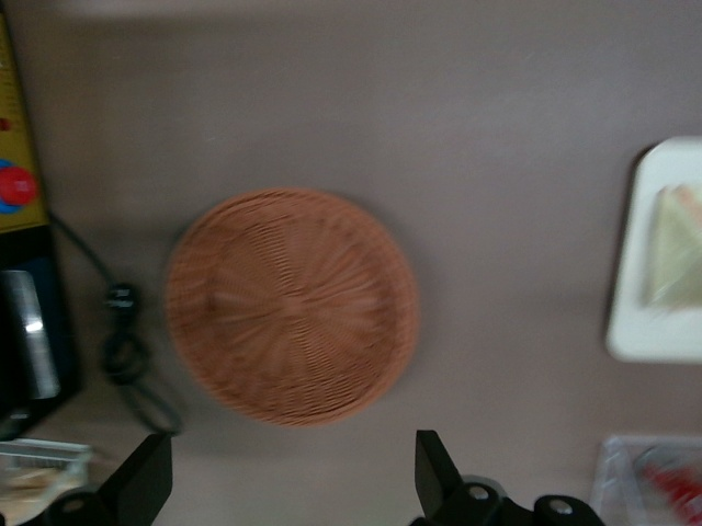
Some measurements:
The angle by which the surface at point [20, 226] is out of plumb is 2°.
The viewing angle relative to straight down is 14°.
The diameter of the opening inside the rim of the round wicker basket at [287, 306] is 27.8 cm.
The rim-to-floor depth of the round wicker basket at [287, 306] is 4.0 cm.
